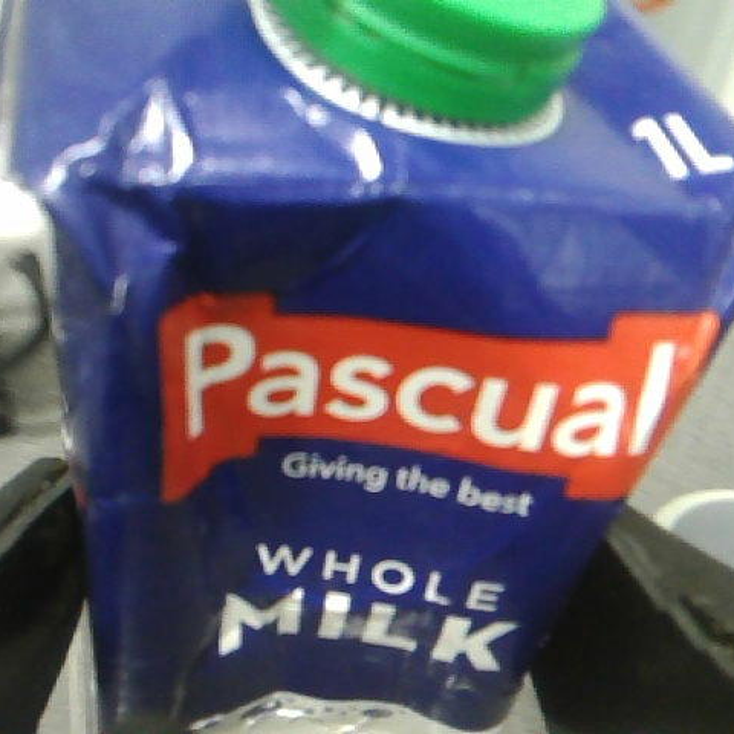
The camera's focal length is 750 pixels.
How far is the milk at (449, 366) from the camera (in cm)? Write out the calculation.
Real span ≈ 5.4 cm
Edge pixels: (60, 366), (708, 366)
Apparent span = 708 - 60 = 648 px
Depth = focal length · real span / apparent span = 750 · 5.4 / 648 = 6.3 cm
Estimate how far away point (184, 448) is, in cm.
6.6
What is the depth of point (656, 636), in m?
0.075
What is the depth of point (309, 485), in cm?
7.1
